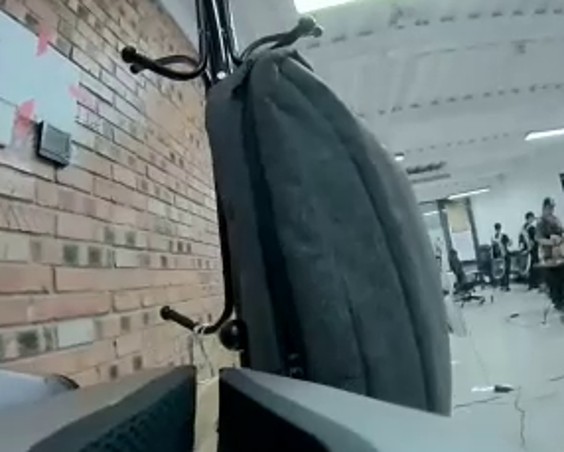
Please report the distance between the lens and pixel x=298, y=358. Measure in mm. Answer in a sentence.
The estimated depth of pixel x=298, y=358 from the camera is 160 millimetres.
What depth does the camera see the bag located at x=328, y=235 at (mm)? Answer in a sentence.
Along the camera's viewing axis, the bag located at x=328, y=235 is 171 millimetres out.
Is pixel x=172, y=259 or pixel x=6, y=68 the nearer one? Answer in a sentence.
Between pixel x=172, y=259 and pixel x=6, y=68, the one closer to the camera is pixel x=6, y=68.
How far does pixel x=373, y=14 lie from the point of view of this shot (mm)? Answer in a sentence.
Pixel x=373, y=14 lies at roughly 2002 millimetres from the camera.
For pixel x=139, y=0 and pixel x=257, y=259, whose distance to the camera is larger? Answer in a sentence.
Between pixel x=139, y=0 and pixel x=257, y=259, the object deeper in the scene is pixel x=139, y=0.
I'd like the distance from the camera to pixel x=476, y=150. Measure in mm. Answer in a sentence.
The depth of pixel x=476, y=150 is 3934 millimetres.
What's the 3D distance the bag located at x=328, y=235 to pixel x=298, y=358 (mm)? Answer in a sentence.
The real-world distance between the bag located at x=328, y=235 and pixel x=298, y=358 is approximately 70 millimetres.
